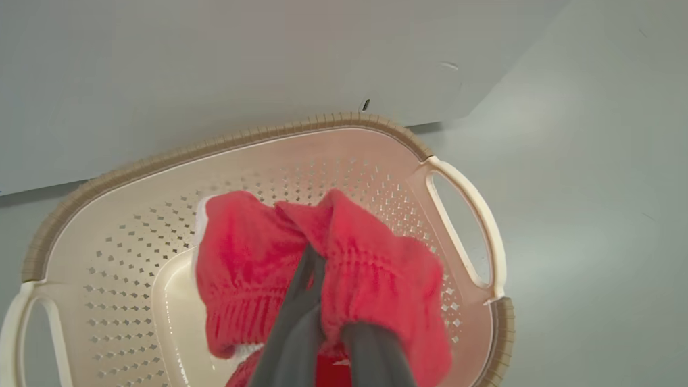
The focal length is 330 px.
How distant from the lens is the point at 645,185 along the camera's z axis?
437mm

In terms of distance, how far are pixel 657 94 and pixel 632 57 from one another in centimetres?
7.2

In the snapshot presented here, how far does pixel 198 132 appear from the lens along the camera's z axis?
262 millimetres

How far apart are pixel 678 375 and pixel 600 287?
0.116m

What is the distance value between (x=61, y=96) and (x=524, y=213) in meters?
0.427

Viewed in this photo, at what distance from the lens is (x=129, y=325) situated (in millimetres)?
241

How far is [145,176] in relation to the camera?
0.191 metres

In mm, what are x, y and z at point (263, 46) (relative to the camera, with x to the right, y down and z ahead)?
(-49, -89, 199)

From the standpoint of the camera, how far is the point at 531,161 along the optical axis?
41.3cm

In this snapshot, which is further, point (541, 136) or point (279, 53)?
point (541, 136)

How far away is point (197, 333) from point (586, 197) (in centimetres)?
45.0

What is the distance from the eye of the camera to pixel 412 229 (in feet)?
0.861

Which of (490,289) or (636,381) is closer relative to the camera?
(490,289)

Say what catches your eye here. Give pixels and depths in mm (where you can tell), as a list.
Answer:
- red garment (382,277)
- basket (274,134): 216 mm

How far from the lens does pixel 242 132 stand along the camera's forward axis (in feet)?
0.684

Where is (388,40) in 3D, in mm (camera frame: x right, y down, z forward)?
(30, -104, 228)

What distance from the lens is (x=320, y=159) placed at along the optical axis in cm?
25.3

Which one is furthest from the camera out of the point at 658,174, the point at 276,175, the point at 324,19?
the point at 658,174
